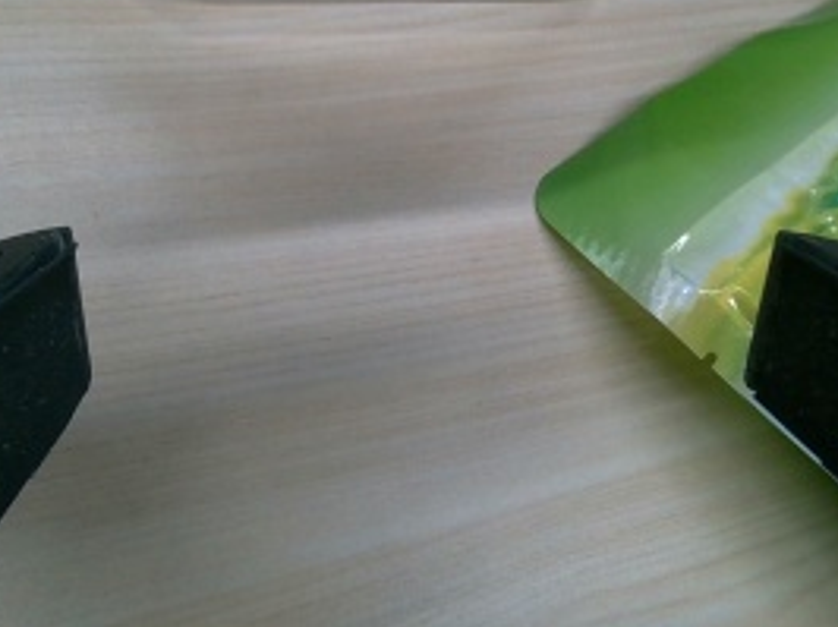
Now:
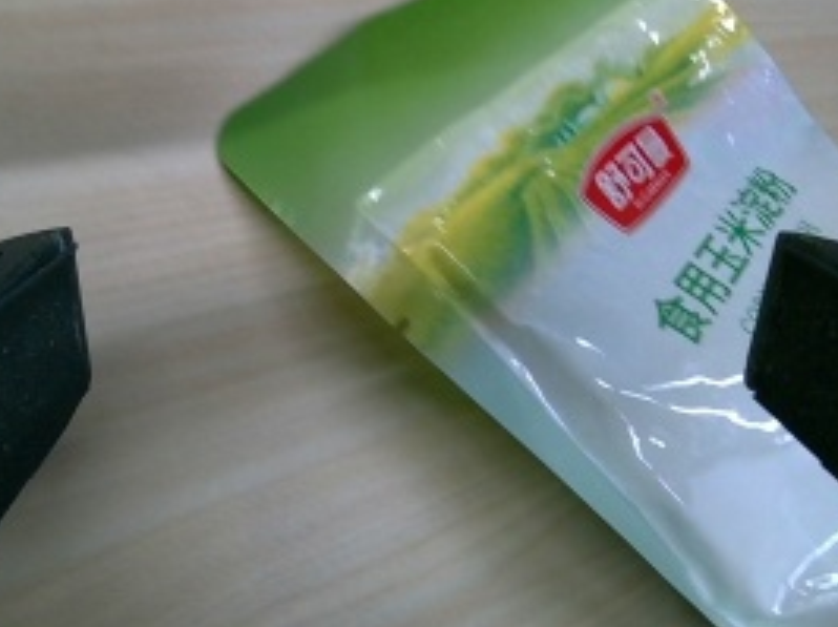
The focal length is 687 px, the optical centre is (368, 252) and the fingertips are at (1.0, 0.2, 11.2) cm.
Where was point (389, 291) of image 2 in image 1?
[695, 328]
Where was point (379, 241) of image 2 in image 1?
[685, 285]
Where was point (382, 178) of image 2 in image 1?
[682, 231]
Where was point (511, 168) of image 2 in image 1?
[799, 225]
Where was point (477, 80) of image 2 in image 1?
[762, 146]
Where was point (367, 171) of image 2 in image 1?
[668, 226]
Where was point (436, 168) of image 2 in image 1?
[730, 224]
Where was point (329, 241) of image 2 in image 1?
[639, 283]
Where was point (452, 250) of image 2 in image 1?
[752, 294]
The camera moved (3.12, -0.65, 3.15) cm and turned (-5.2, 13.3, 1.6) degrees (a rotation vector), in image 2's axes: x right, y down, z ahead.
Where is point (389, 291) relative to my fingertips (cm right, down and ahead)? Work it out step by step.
In image 1: (695, 328)
Lens distortion: small
With the camera's turn undone = (695, 328) rotated by (5.2, -13.3, -1.6) degrees = (516, 255)
Parallax in x = 516 - 389 = 127 px
Pixels from centre = 516 - 368 = 148 px
Depth = (focal length · move right - pixels from centre · move ahead) / parallax = (687 · 3.12 - 148 · 3.15) / 127 = (2143.44 - 466.2) / 127 = 1677.24 / 127 = 13.2 cm
Right of the camera = (x - centre x) · depth / focal length = (389 - 368) · 13.2 / 687 = 0.4 cm
Down from the camera = (y - centre y) · depth / focal length = (291 - 252) · 13.2 / 687 = 0.7 cm
From the fingertips = (right, down, depth) - fingertips = (0.4, 0.7, 13.2) - (1.0, 0.2, 11.2) = (-0.6, 0.5, 2.0) cm
Is that point where the fingertips would close? no
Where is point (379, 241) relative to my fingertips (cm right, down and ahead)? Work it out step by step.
In image 1: (685, 285)
Lens distortion: small
With the camera's turn undone = (685, 285) rotated by (5.2, -13.3, -1.6) degrees = (507, 216)
Parallax in x = 507 - 379 = 128 px
Pixels from centre = 507 - 368 = 139 px
Depth = (focal length · move right - pixels from centre · move ahead) / parallax = (687 · 3.12 - 139 · 3.15) / 128 = (2143.44 - 437.85) / 128 = 1705.59 / 128 = 13.3 cm
Right of the camera = (x - centre x) · depth / focal length = (379 - 368) · 13.3 / 687 = 0.2 cm
Down from the camera = (y - centre y) · depth / focal length = (241 - 252) · 13.3 / 687 = -0.2 cm
From the fingertips = (right, down, depth) - fingertips = (0.2, -0.2, 13.3) - (1.0, 0.2, 11.2) = (-0.8, -0.4, 2.1) cm
Is that point where the fingertips would close? no
